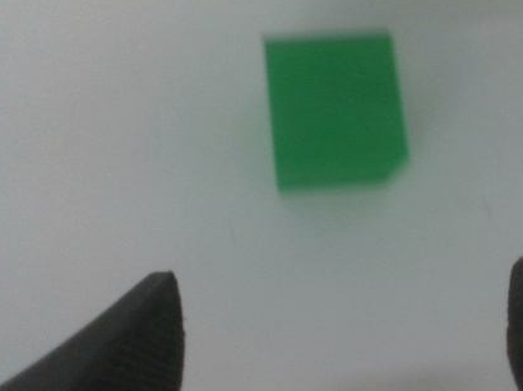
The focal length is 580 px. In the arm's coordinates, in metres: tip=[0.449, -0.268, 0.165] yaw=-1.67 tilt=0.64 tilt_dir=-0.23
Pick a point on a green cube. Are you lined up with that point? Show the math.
Green cube: at (337, 116)
Going straight down, the gripper lands at: (324, 308)
Offset right in the image ≈ 0.004 m
Offset up in the image ≈ 0.069 m
Image right, in the arm's axes = (cos(yaw), sin(yaw)) = (cos(-1.67), sin(-1.67)) = (-0.099, -0.995)
Image up, in the arm's axes = (-sin(yaw), cos(yaw)) = (0.995, -0.099)
Move = offset right × image right + offset up × image up = 0.004 × (-0.099, -0.995) + 0.069 × (0.995, -0.099) = (0.068, -0.011) m
Target = tip + move = (0.449, -0.268) + (0.068, -0.011) = (0.517, -0.279) m
Distance to move = √(0.068² + (-0.011)²) = 0.069 m
Lined up (within 0.02 m)? 0.069 ≥ 0.02, so no
